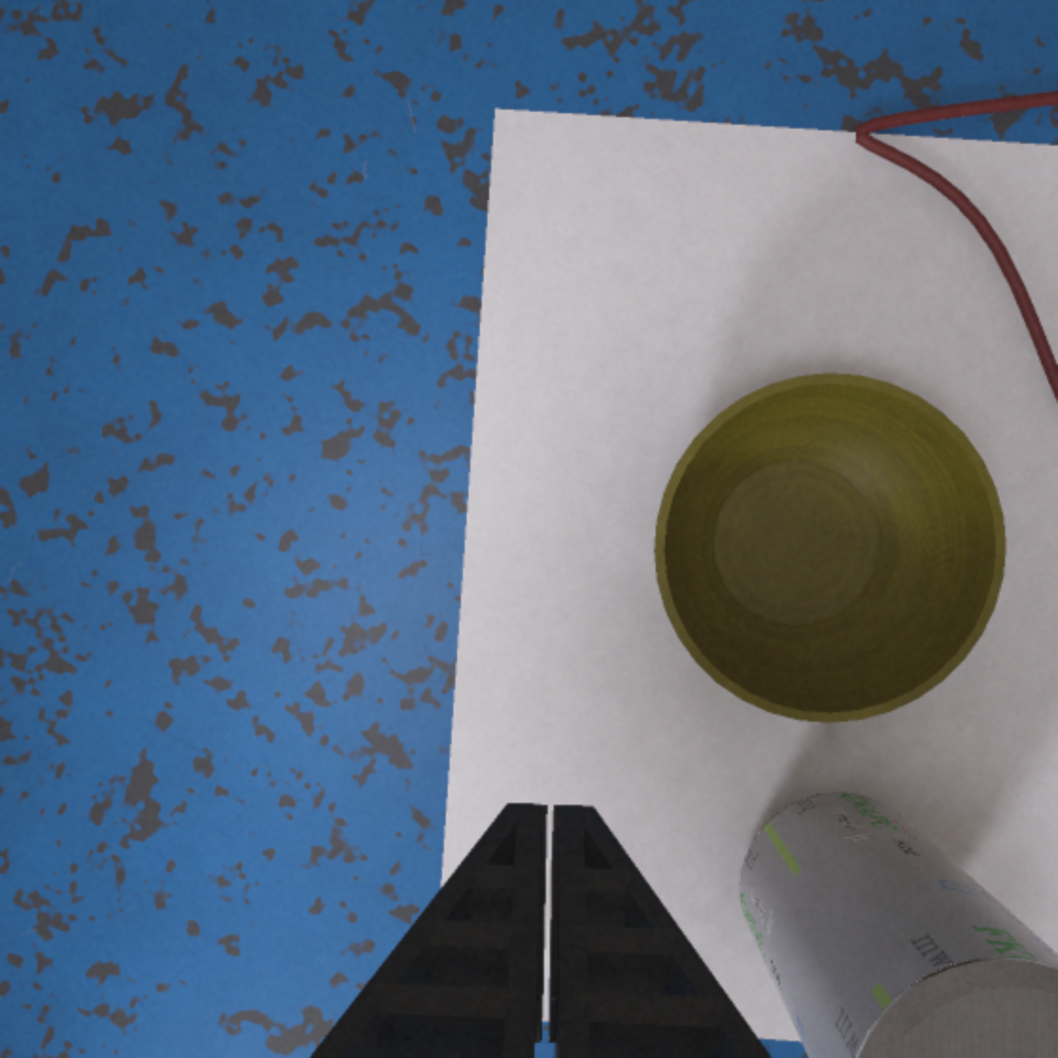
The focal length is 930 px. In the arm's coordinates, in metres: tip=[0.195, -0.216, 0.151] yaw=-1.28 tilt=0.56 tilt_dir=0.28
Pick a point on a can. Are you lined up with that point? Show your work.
Can: at (890, 941)
Where the gripper would land: (547, 619)
Offset right in the image ≈ 0.082 m
Offset up in the image ≈ -0.060 m
Image right, in the arm's axes = (cos(yaw), sin(yaw)) = (cos(-1.28), sin(-1.28)) = (0.287, -0.958)
Image up, in the arm's axes = (-sin(yaw), cos(yaw)) = (0.958, 0.287)
Move = offset right × image right + offset up × image up = 0.082 × (0.287, -0.958) + (-0.060) × (0.958, 0.287) = (-0.034, -0.096) m
Goal = tip + move = (0.195, -0.216) + (-0.034, -0.096) = (0.161, -0.312) m
Distance to move = √((-0.034)² + (-0.096)²) = 0.102 m
Lined up (within 0.02 m)? 0.102 ≥ 0.02, so no
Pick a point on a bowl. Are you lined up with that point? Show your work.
Bowl: at (830, 548)
Where the gripper would land: (547, 619)
Offset right in the image ≈ 0.094 m
Offset up in the image ≈ 0.027 m
Image right, in the arm's axes = (cos(yaw), sin(yaw)) = (cos(-1.28), sin(-1.28)) = (0.287, -0.958)
Image up, in the arm's axes = (-sin(yaw), cos(yaw)) = (0.958, 0.287)
Move = offset right × image right + offset up × image up = 0.094 × (0.287, -0.958) + 0.027 × (0.958, 0.287) = (0.053, -0.082) m
Goal = tip + move = (0.195, -0.216) + (0.053, -0.082) = (0.248, -0.298) m
Distance to move = √(0.053² + (-0.082)²) = 0.098 m
Lined up (within 0.02 m)? 0.098 ≥ 0.02, so no
